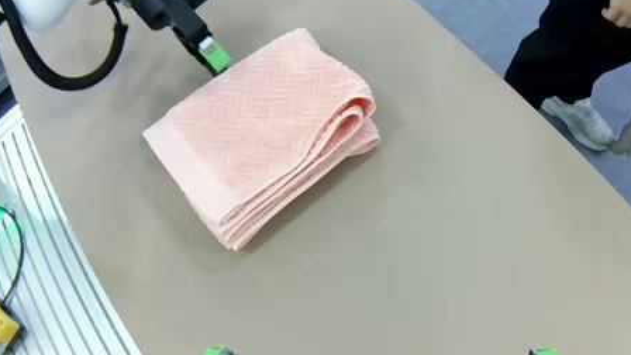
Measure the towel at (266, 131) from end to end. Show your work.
Actual span ≈ 24.6 cm
Edges: (185, 193), (351, 69)
Apparent span = √((351 - 185)² + (193 - 69)²) = 207 px
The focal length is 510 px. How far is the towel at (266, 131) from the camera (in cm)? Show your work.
Distance from the camera = focal length × actual span / apparent span = 510 × 24.6 / 207 = 60.6 cm
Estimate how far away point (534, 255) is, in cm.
59.4
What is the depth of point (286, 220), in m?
0.622
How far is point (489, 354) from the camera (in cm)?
55.8
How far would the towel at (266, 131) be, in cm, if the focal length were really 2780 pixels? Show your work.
Distance from the camera = focal length × actual span / apparent span = 2780 × 24.6 / 207 = 330.4 cm
